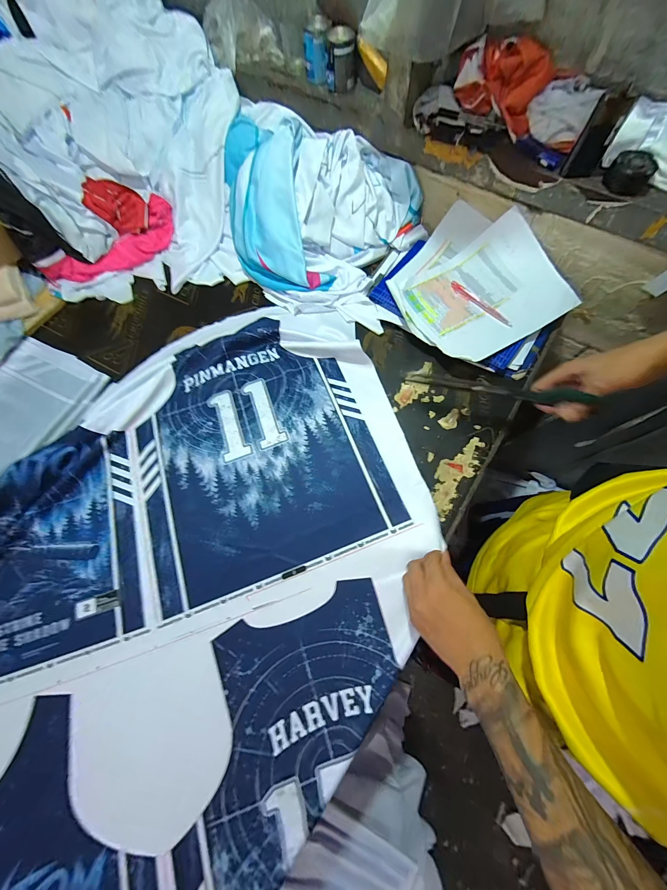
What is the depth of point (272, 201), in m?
0.568
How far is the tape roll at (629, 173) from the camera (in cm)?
46.0
